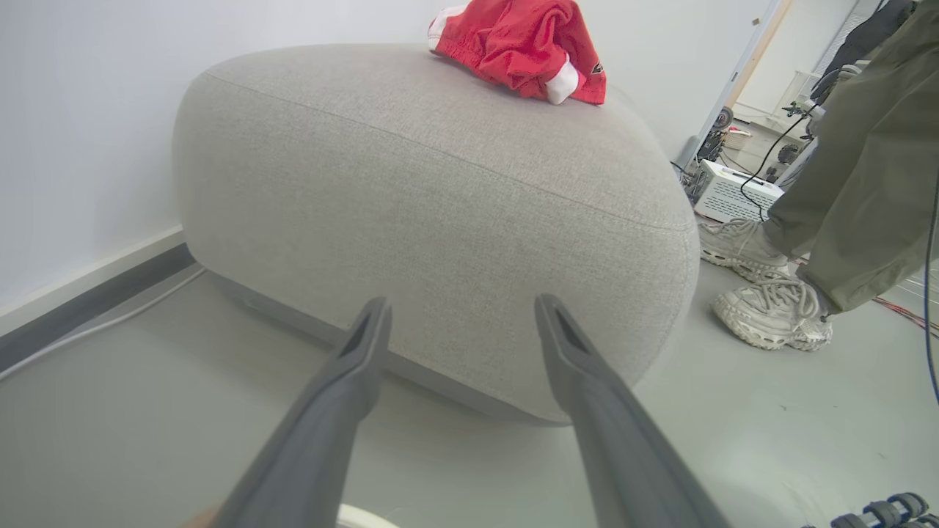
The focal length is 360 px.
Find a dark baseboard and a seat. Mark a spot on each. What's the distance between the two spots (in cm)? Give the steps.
Dark baseboard: at (89, 298), depth ≈ 45.2 cm
Seat: at (440, 184), depth ≈ 29.8 cm
Difference across the image ≈ 50.1 cm
Depth difference = 45.2 - 29.8 = 15.4 cm
Total distance = √(difference across the image² + depth difference²) = √(50.1² + 15.4²) = 52.4 cm
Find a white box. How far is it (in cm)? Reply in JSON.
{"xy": [733, 192], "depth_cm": 118.8}
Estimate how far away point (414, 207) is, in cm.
30.5
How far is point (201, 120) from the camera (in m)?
0.34
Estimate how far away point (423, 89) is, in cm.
34.8
